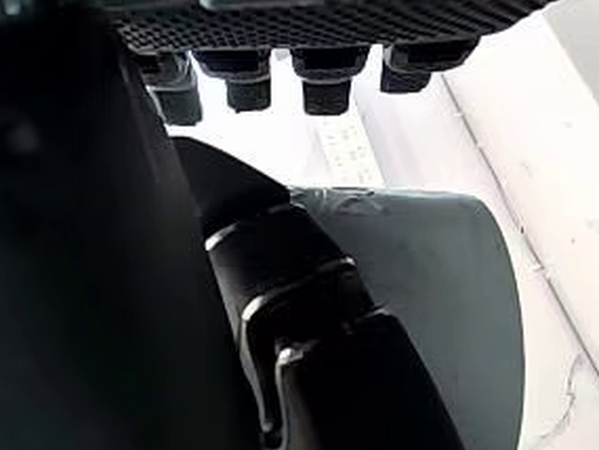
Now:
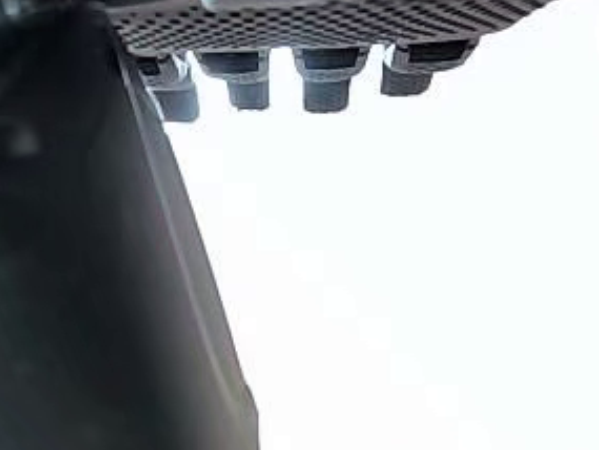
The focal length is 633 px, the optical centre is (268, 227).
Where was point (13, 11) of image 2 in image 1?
on the gripper
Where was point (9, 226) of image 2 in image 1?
on the gripper
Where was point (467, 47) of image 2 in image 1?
on the gripper
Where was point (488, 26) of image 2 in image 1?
on the gripper
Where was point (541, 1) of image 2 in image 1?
on the gripper
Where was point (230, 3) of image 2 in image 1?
on the gripper
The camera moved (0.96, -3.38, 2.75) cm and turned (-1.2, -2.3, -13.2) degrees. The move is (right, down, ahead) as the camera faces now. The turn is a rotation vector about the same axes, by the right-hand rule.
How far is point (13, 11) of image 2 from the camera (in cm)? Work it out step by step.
Same point in image 1: it moves with the camera, so can't triangulate
Depth by eye: about 5.2 cm
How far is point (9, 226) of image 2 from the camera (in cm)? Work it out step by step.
Same point in image 1: it moves with the camera, so can't triangulate
Depth by eye: about 5.0 cm
